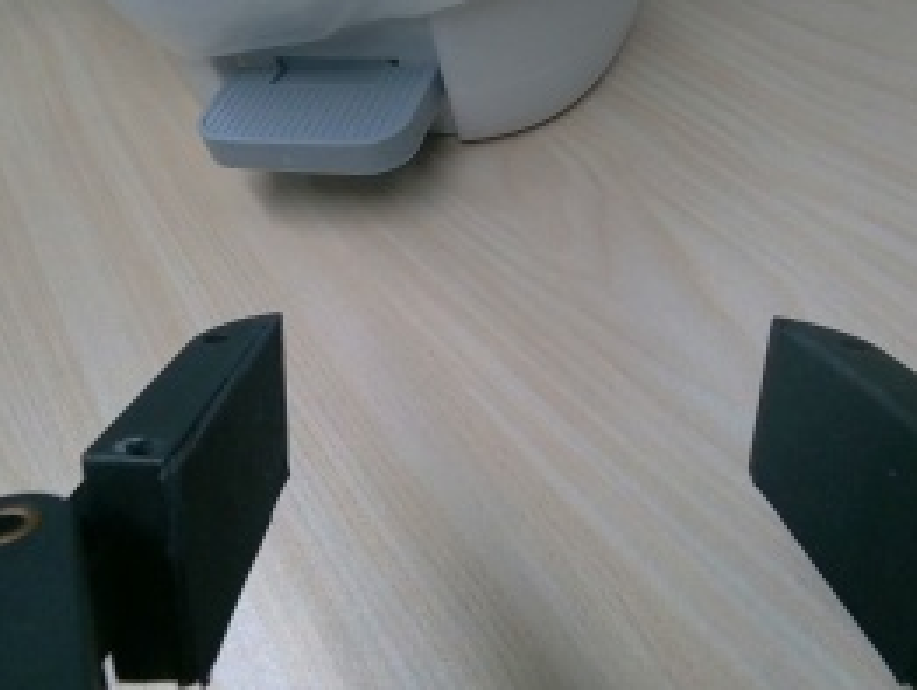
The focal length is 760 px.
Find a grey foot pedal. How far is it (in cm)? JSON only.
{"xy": [309, 117], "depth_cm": 21.2}
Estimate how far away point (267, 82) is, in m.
0.225
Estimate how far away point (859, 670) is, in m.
0.134
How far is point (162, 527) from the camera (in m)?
0.068
